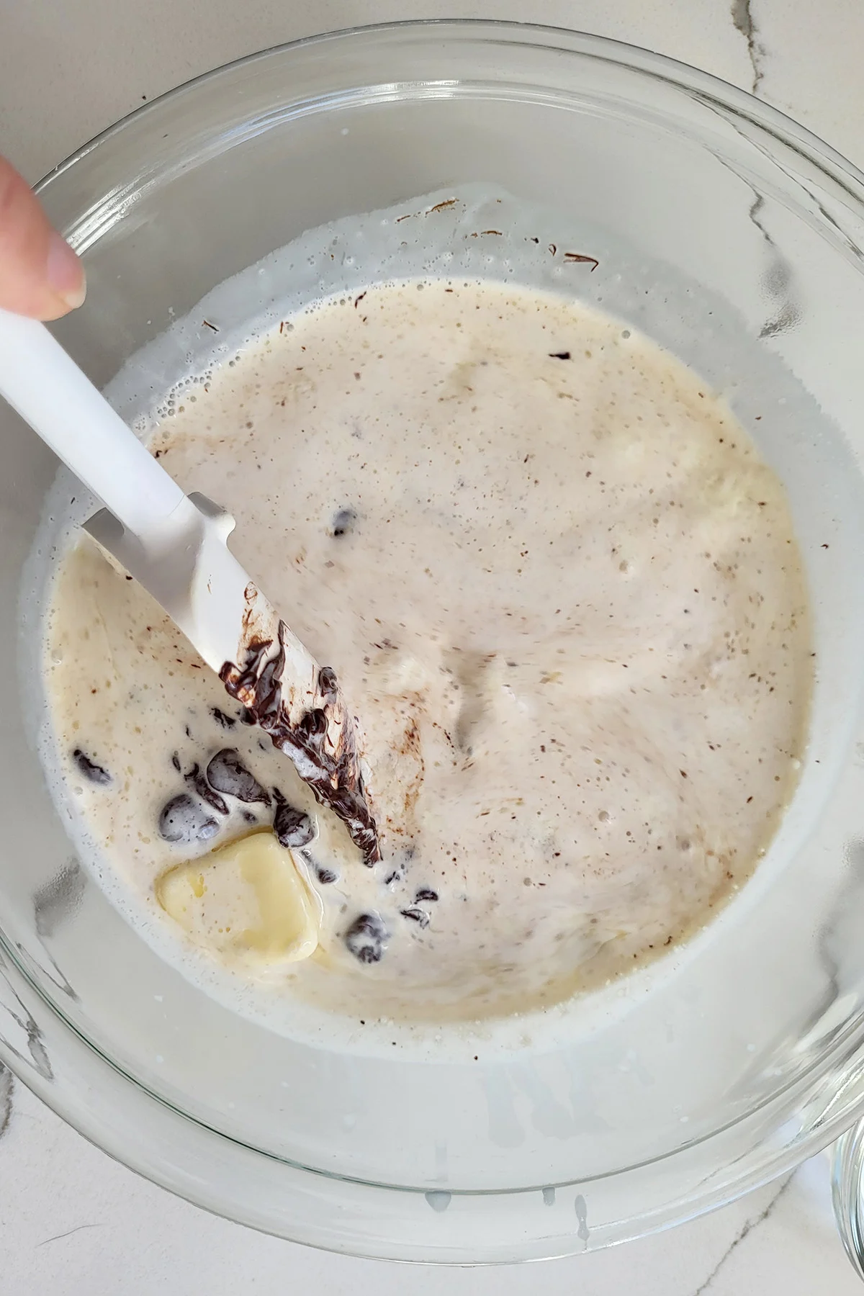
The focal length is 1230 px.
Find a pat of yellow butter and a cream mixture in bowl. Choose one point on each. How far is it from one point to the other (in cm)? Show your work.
Pat of yellow butter: pixel (245, 902), depth ≈ 26.1 cm
Cream mixture in bowl: pixel (455, 651), depth ≈ 26.3 cm
Difference across the image ≈ 7.0 cm
Depth difference = 26.3 - 26.1 = 0.2 cm
Straight-line distance = √(difference across the image² + depth difference²) = √(7.0² + 0.2²) = 7.0 cm
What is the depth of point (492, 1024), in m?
0.267
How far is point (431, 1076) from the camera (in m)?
0.264
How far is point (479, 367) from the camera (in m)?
0.264
